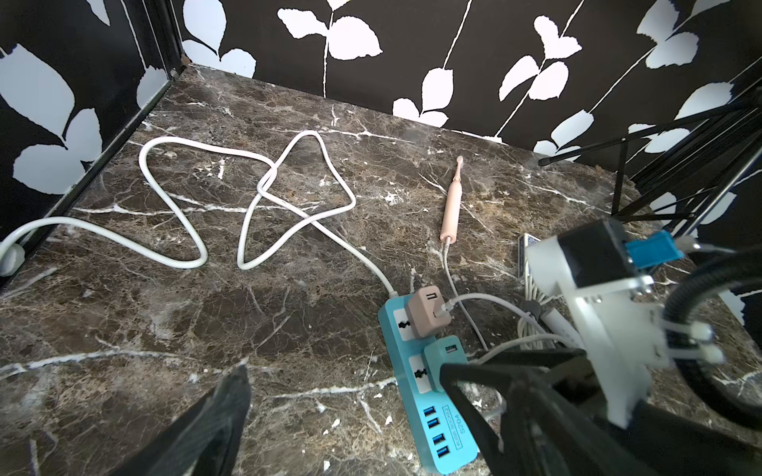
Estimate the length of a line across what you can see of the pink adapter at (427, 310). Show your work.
Physical size ≈ 4.2 cm
Endpoints: (409, 319), (444, 304)
Size in pixels = sqrt((444 - 409)^2 + (319 - 304)^2) = 38 px
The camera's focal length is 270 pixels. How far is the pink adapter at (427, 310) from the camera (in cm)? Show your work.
Depth = focal length * physical size / size in pixels = 270 * 4.2 / 38 = 29.8 cm
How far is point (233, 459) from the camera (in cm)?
8.7
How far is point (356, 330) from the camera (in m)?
0.318
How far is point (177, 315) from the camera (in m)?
0.278
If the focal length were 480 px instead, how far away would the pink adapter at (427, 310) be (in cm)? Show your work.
Depth = focal length * physical size / size in pixels = 480 * 4.2 / 38 = 53.1 cm
